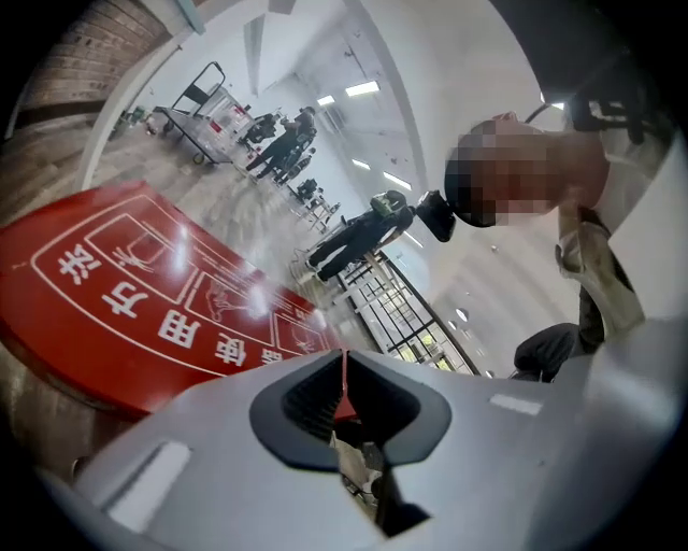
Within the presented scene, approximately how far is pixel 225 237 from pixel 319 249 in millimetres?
1268

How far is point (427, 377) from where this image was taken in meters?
0.063

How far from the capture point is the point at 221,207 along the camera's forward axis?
1.162m

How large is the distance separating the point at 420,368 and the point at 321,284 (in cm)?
216.9

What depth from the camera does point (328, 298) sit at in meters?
2.058

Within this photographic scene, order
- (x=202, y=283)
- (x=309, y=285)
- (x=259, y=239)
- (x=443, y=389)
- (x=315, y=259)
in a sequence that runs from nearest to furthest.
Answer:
(x=443, y=389), (x=202, y=283), (x=259, y=239), (x=309, y=285), (x=315, y=259)

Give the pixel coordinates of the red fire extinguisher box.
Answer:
(134, 312)

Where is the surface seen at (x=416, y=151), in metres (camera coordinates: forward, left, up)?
(1.886, -1.045, 1.756)

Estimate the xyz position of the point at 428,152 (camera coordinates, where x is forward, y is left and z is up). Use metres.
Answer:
(1.820, -1.195, 1.713)

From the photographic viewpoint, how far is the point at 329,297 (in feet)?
7.008

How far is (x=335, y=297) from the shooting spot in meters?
2.365

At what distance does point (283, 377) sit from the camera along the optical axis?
6.8 centimetres

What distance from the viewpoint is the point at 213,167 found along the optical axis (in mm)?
1393

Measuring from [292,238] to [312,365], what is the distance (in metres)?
2.553

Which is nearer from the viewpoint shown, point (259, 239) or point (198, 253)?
point (198, 253)

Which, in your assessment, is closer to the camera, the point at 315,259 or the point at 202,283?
the point at 202,283

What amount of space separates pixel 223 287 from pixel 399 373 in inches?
6.51

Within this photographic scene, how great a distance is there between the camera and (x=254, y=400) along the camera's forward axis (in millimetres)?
50
